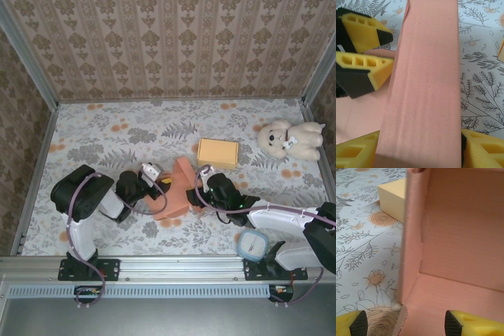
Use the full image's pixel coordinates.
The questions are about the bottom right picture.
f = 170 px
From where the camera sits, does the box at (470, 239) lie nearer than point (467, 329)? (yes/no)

no

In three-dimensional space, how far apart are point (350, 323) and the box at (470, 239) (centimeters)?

10cm

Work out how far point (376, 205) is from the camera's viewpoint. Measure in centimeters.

29cm

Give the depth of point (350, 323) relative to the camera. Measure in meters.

0.07m

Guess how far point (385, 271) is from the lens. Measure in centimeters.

17cm

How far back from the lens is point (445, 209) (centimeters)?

13cm

